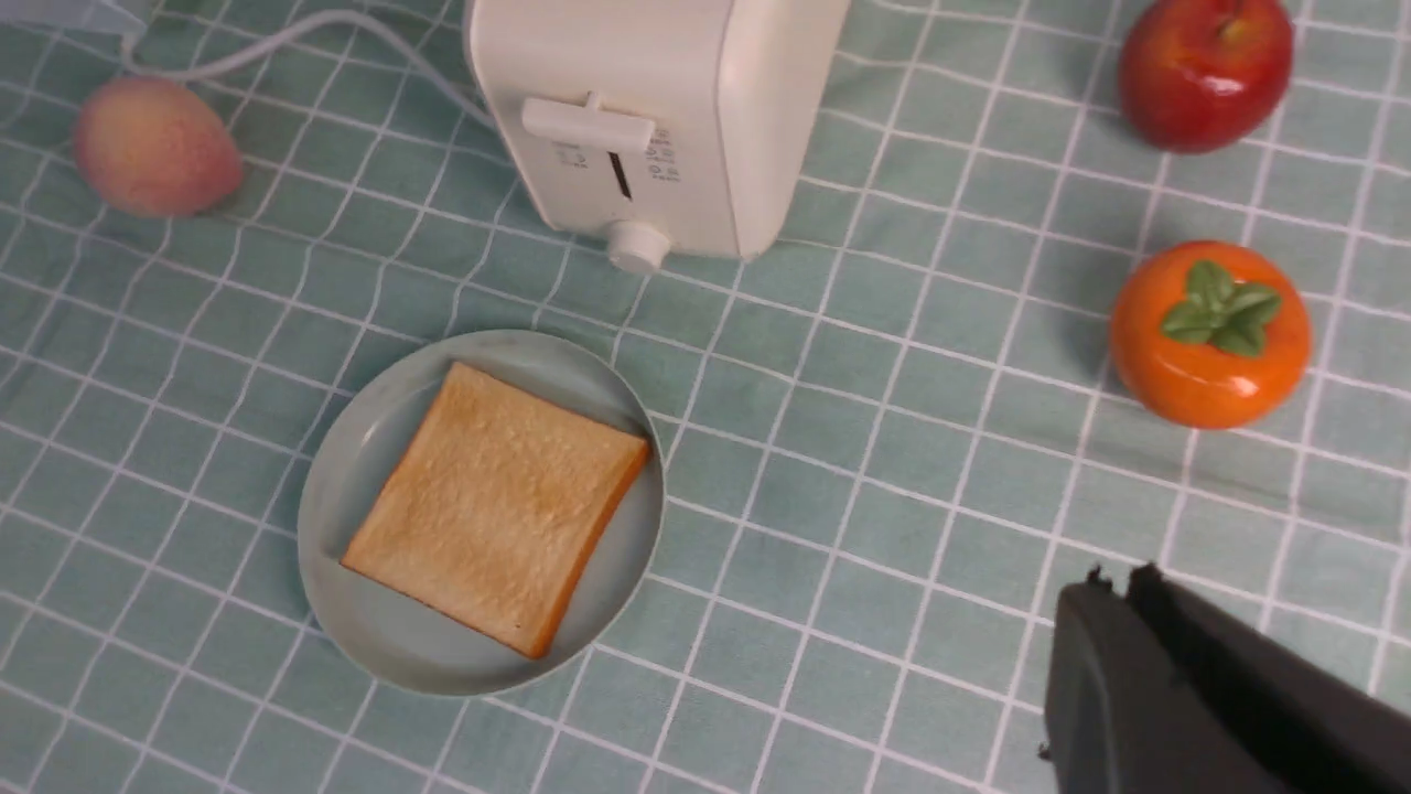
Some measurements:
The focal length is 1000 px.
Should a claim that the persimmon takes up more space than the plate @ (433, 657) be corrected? yes
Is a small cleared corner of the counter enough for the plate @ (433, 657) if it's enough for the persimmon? no
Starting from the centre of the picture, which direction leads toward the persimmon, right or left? right
